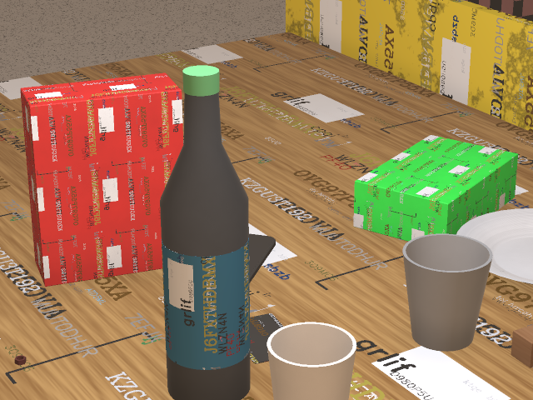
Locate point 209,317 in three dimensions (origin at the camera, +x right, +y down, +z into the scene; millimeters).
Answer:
(-49, 101, 1051)

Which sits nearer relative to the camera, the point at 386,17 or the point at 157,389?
the point at 157,389

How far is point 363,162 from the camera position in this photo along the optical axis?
1635mm

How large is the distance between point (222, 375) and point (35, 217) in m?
0.338

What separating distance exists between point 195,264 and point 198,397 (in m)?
0.131

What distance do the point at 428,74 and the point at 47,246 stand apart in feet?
2.727

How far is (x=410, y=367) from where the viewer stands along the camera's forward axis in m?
1.151

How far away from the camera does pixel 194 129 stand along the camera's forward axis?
39.71 inches

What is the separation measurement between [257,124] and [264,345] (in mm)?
640

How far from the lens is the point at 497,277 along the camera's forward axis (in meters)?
1.323

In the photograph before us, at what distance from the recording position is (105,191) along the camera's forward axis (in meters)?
1.287

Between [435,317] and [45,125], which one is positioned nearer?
[435,317]

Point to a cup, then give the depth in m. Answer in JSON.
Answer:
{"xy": [445, 292], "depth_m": 1.142}

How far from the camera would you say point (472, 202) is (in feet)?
4.644

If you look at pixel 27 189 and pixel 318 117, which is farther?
pixel 318 117

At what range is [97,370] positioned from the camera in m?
1.148

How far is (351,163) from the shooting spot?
1632 mm

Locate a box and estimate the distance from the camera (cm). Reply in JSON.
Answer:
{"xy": [100, 173], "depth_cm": 127.7}

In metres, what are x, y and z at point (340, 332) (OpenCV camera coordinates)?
(0.061, 0.109, 1.008)
